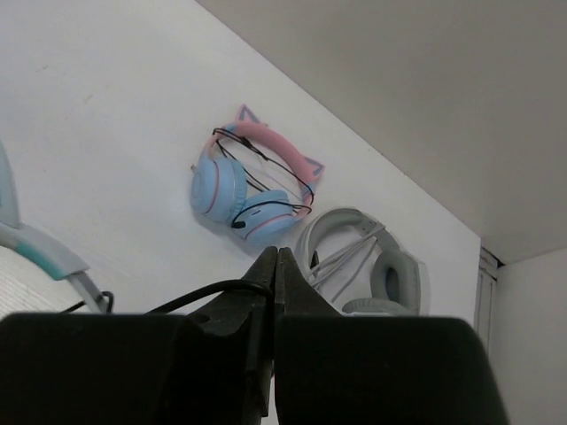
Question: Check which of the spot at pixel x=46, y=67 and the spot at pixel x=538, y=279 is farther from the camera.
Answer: The spot at pixel x=538, y=279.

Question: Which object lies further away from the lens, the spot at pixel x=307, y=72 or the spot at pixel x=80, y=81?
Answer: The spot at pixel x=307, y=72.

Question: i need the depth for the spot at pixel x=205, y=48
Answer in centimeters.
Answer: 60 centimetres.

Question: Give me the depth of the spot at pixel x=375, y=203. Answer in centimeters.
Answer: 65 centimetres.

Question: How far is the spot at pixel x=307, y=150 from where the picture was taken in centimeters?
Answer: 62 centimetres.

